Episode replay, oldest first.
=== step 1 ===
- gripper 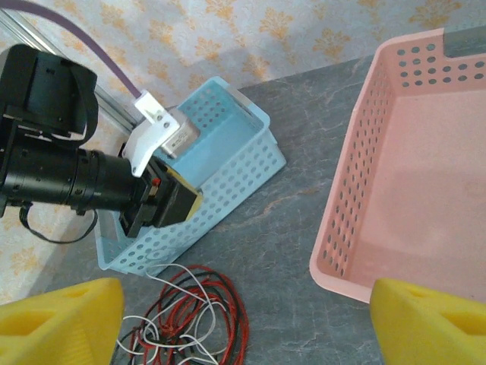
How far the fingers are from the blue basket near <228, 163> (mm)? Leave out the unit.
286

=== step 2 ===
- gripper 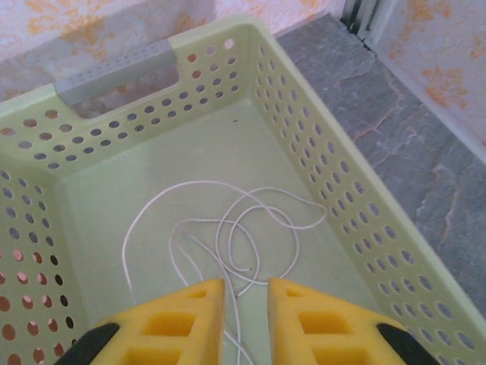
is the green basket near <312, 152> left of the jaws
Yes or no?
No.

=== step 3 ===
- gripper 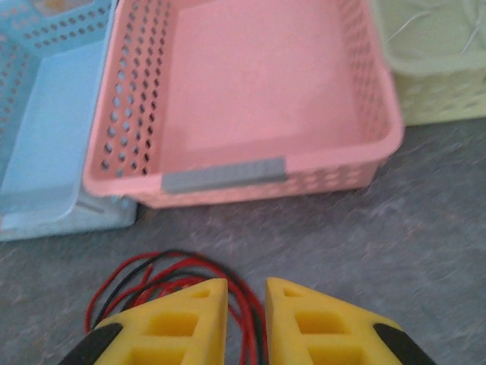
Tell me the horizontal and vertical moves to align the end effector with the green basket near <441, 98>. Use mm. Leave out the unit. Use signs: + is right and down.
(+133, -35)

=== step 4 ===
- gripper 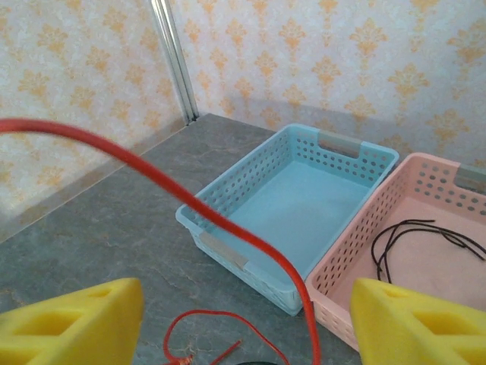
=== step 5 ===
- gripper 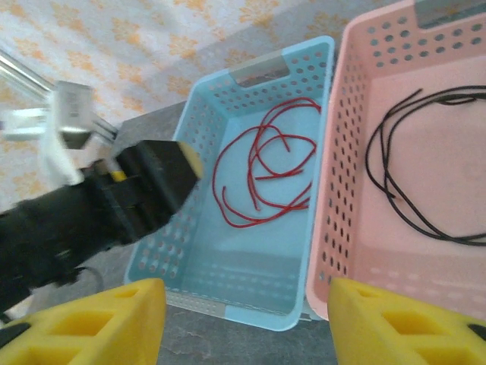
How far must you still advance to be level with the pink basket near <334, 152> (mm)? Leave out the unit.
179

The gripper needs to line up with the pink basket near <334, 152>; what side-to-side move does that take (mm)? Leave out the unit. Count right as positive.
+78

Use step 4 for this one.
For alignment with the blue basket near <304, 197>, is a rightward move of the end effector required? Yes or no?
Yes.

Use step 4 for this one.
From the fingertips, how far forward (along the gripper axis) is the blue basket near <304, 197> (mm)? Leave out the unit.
388

